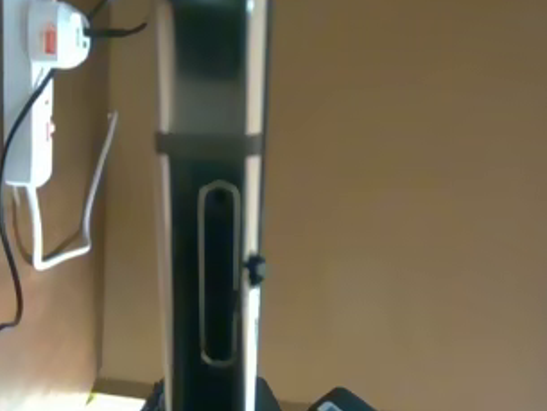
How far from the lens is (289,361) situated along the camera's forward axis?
3.076 ft

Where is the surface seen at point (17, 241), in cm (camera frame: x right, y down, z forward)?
(-23.2, 3.3, 50.8)

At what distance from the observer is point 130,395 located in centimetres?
94.7

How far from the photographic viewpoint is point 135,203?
887mm

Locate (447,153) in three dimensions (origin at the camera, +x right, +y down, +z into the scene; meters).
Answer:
(0.251, -0.076, 0.874)

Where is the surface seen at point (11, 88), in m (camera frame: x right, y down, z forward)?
(-0.213, -0.095, 0.455)

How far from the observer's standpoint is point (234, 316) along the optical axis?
0.211 feet

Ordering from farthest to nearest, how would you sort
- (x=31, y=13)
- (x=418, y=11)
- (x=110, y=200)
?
(x=110, y=200), (x=418, y=11), (x=31, y=13)

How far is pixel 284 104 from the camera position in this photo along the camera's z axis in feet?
2.77

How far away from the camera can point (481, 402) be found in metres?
0.97

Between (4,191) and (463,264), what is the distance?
2.249 ft

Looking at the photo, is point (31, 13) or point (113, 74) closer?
point (31, 13)

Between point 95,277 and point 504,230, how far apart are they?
2.025ft

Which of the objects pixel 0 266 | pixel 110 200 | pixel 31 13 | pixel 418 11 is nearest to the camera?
pixel 31 13

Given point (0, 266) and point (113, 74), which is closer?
point (0, 266)

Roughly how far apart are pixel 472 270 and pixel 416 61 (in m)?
0.33

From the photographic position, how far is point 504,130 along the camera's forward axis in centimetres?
87.1

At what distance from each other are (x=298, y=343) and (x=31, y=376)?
45.4 cm

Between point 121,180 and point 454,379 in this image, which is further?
point 454,379

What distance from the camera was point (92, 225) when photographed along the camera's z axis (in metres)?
0.81

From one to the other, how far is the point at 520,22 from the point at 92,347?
2.546 feet

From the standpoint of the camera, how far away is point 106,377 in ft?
3.13

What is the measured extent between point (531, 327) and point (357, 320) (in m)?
0.27
